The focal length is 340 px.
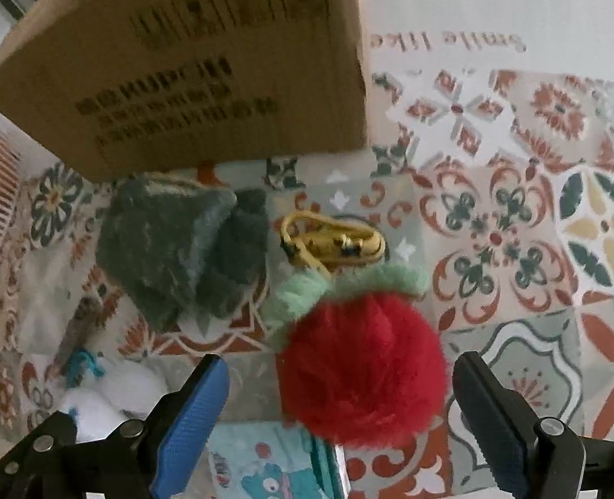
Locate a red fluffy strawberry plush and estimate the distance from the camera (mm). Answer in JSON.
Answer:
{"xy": [363, 377], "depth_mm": 124}

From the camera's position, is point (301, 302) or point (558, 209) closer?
point (301, 302)

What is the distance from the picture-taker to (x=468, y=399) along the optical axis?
0.090 metres

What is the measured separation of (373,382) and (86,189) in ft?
0.957

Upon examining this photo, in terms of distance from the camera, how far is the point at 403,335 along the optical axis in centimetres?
12.9

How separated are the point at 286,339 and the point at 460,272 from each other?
0.108 m

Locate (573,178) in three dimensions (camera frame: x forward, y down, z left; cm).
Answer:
(18.5, -5.4, -18.6)

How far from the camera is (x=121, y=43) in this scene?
12.1 cm

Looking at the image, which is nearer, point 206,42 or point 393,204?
point 206,42

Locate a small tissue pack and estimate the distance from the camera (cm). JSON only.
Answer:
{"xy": [274, 472], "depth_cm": 14.8}

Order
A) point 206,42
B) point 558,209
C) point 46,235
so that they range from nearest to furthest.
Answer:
point 206,42, point 558,209, point 46,235

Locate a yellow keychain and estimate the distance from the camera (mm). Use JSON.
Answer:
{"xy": [334, 244], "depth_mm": 182}

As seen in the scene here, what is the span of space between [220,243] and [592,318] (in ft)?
0.791

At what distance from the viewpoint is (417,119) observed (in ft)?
0.718

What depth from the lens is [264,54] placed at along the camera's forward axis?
136mm

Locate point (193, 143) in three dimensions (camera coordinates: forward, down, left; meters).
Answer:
(0.209, -0.069, 0.075)

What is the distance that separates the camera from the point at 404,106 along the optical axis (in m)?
0.224

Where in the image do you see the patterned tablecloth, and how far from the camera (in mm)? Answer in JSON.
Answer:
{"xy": [612, 228], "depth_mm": 169}

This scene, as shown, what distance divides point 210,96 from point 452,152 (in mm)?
154

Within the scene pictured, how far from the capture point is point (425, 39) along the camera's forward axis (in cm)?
24.2

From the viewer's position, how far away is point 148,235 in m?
0.192
